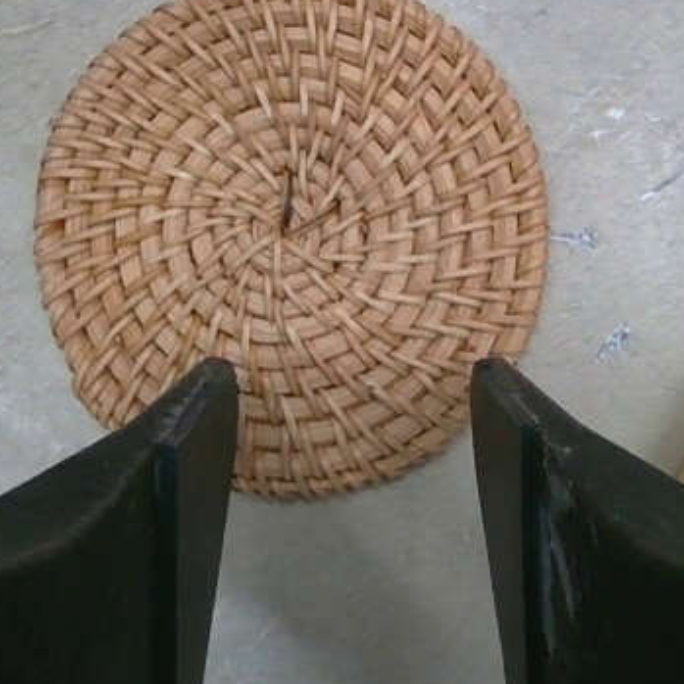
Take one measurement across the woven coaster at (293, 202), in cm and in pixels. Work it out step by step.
Real size ≈ 9.7 cm
Edges: (38, 234), (547, 234)
Apparent size = 547 - 38 = 509 px
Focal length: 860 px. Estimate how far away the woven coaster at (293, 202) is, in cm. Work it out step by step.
Distance from the camera = focal length × real size / apparent size = 860 × 9.7 / 509 = 16.4 cm
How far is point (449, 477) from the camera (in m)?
0.163
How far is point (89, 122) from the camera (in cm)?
16.4
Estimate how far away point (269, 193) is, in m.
0.162
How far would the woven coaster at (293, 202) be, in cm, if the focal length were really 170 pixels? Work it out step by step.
Distance from the camera = focal length × real size / apparent size = 170 × 9.7 / 509 = 3.2 cm
